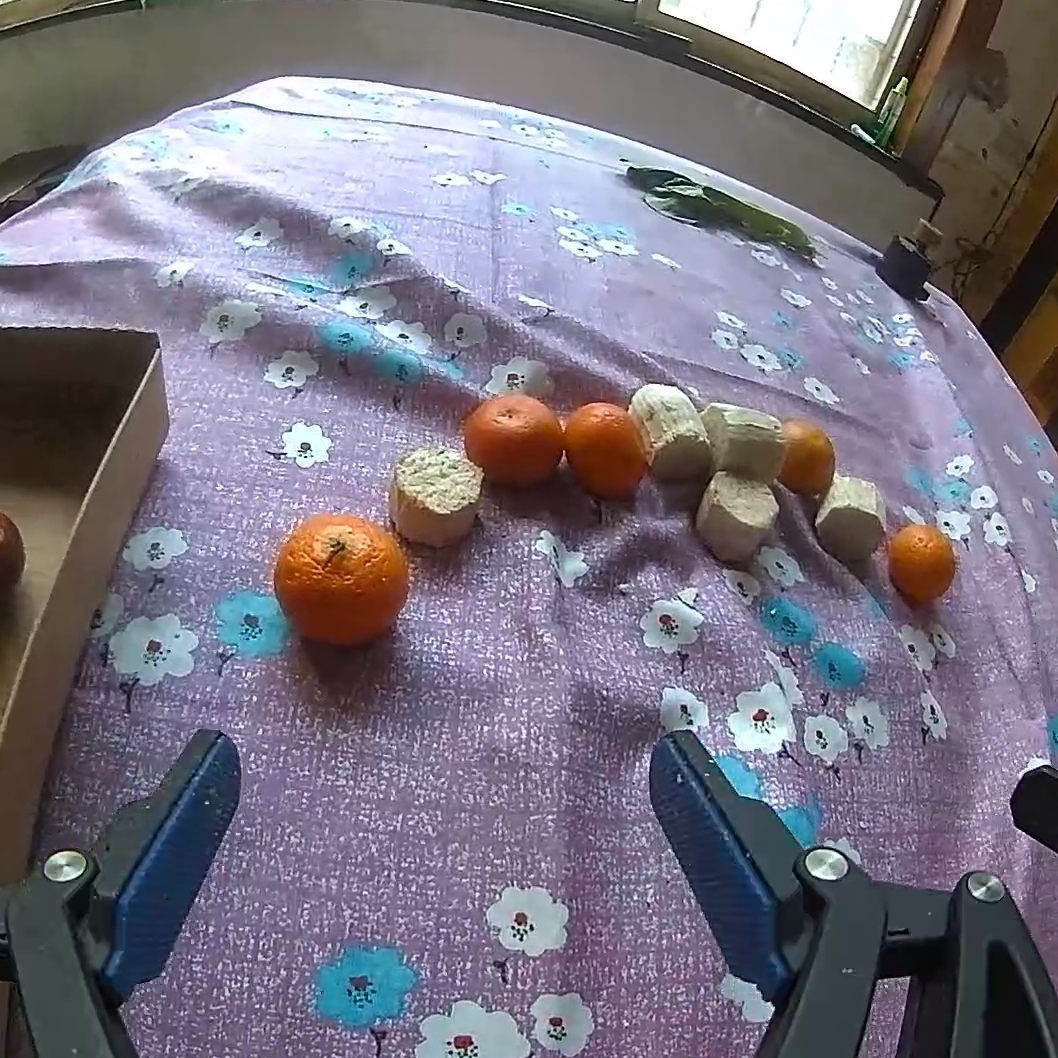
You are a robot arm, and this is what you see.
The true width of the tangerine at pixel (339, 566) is 36 mm.
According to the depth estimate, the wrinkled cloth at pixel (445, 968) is 127 mm from the camera.
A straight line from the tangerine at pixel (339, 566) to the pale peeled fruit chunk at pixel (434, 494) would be 47 mm long.
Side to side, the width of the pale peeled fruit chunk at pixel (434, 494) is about 27 mm.
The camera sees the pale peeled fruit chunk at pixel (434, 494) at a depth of 188 mm.
